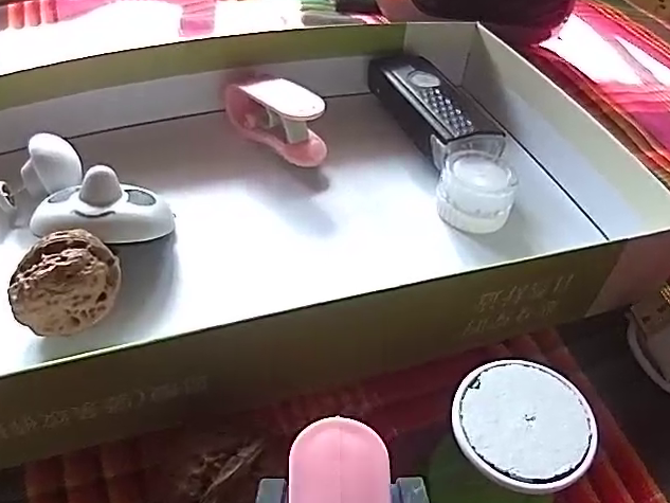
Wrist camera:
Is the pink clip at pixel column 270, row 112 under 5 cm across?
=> Yep
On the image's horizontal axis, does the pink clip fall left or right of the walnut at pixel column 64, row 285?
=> Right
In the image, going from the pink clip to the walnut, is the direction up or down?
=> Down
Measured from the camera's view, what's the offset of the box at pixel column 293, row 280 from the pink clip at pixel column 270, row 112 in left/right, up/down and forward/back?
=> 1.2 cm right / 6.7 cm down / 3.6 cm back
